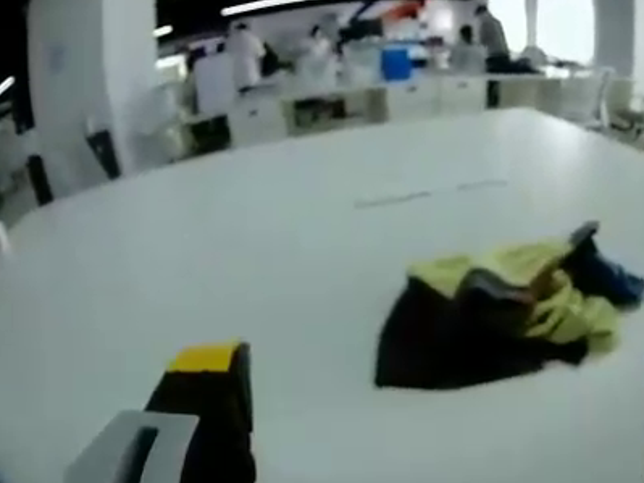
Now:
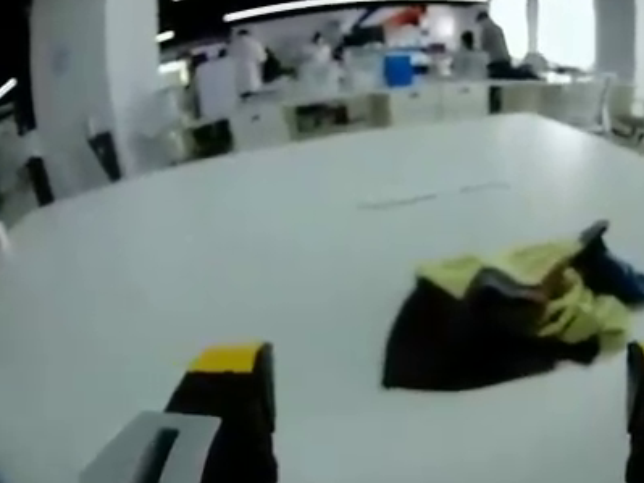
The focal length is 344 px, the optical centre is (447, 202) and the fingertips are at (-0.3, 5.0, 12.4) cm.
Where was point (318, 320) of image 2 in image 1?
[311, 319]
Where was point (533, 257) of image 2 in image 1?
[524, 257]
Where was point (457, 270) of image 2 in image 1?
[449, 270]
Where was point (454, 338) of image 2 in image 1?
[444, 338]
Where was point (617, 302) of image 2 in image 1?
[606, 304]
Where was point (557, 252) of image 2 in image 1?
[547, 253]
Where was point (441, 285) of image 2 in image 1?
[432, 284]
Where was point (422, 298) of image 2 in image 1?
[413, 297]
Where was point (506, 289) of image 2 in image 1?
[494, 291]
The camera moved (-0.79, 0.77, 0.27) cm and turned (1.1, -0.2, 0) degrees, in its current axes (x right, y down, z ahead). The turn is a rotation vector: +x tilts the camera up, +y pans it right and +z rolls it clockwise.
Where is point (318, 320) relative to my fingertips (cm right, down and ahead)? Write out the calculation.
Match in image 1: (311, 319)
Lens distortion: too large to triangulate
Estimated depth ≈ 34.1 cm
Right of the camera ≈ -14.0 cm
Down from the camera ≈ 12.9 cm
From the fingertips = (right, down, depth) - fingertips = (-14.0, 12.9, 34.1) - (-0.3, 5.0, 12.4) = (-13.7, 7.9, 21.7) cm
Is that point where the fingertips would close? no
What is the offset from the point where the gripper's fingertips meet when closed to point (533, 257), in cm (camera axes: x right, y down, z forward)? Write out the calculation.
Match in image 1: (524, 257)
Lens distortion: small
Without the rotation = (524, 257) rotated by (-1.1, 0.2, 0) degrees = (526, 264)
Disparity in x = 526 - 533 = -7 px, too small to triangulate
Estimated depth ≈ 35.7 cm
Right of the camera ≈ 9.2 cm
Down from the camera ≈ 5.9 cm
From the fingertips = (right, down, depth) - fingertips = (9.2, 5.9, 35.7) - (-0.3, 5.0, 12.4) = (9.5, 0.9, 23.3) cm
Is that point where the fingertips would close? no
